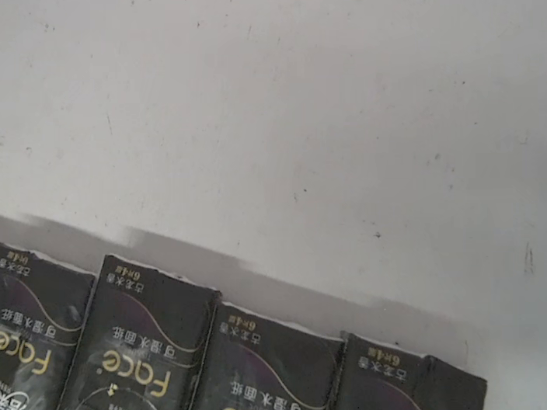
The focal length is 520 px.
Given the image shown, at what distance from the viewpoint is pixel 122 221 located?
8.60 inches

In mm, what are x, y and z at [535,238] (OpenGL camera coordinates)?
(91, -10, -226)

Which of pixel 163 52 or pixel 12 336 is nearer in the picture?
pixel 12 336

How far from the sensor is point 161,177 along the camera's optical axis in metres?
0.222

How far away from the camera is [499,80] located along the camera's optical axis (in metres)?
0.234

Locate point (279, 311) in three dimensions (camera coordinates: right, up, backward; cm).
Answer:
(0.0, -3.9, -21.7)

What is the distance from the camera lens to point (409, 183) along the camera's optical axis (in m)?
0.226

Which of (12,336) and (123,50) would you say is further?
(123,50)

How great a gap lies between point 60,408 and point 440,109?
183mm

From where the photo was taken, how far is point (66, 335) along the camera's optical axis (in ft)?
0.619

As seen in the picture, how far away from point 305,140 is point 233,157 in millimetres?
30

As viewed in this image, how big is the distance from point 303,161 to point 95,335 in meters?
0.106

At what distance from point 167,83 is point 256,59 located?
0.040 meters

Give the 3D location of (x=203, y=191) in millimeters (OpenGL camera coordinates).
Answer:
(-30, 6, -222)

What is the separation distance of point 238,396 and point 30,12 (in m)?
0.186

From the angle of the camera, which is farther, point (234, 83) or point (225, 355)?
point (234, 83)

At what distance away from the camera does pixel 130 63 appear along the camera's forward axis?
0.228 meters

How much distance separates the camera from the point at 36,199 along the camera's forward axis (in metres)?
0.217

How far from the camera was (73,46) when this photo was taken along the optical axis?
22.8 cm

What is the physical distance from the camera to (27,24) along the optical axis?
22.8 centimetres

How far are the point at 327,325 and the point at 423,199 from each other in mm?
59
